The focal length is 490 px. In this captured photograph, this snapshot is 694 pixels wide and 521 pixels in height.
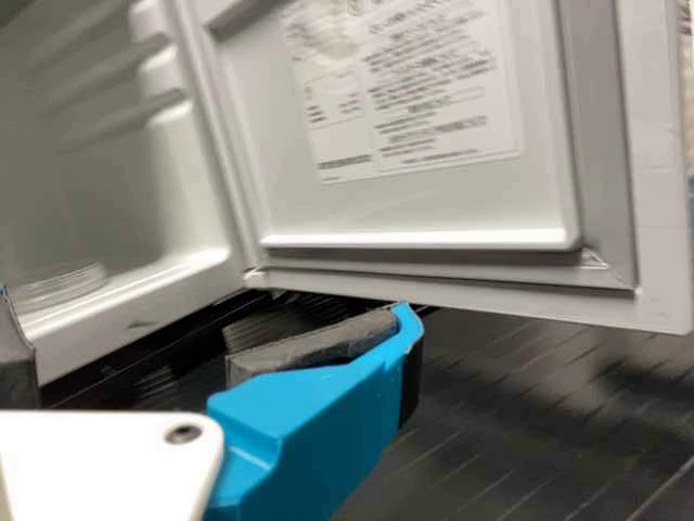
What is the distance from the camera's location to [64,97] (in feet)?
1.71

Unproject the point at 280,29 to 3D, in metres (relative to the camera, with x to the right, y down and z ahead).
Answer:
(-0.041, -0.146, 0.316)

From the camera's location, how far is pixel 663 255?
200mm

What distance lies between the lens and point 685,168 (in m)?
0.19

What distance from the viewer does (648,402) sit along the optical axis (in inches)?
8.91

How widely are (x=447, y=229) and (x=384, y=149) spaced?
2.36 inches

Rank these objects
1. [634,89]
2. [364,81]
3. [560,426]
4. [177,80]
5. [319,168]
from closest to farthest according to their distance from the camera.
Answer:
[634,89] → [560,426] → [364,81] → [319,168] → [177,80]

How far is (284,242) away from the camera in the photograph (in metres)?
0.37

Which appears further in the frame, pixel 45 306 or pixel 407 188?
pixel 45 306

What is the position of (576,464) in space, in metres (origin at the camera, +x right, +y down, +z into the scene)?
(0.095, 0.084, 0.199)

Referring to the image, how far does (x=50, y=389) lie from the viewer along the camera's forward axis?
324 mm

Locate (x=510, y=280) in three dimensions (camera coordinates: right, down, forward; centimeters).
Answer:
(8.4, 1.2, 24.8)

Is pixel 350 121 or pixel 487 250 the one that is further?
pixel 350 121

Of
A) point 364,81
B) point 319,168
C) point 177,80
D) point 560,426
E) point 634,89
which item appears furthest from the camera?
point 177,80

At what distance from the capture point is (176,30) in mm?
396

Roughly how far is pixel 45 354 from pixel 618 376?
34.2 cm

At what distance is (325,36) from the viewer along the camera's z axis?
11.42 inches

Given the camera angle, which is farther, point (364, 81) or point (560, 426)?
point (364, 81)

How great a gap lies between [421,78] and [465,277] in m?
0.11

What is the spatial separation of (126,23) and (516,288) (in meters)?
0.39

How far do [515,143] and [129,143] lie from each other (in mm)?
382

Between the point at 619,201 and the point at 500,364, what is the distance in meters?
0.12

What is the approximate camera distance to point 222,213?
42.8cm
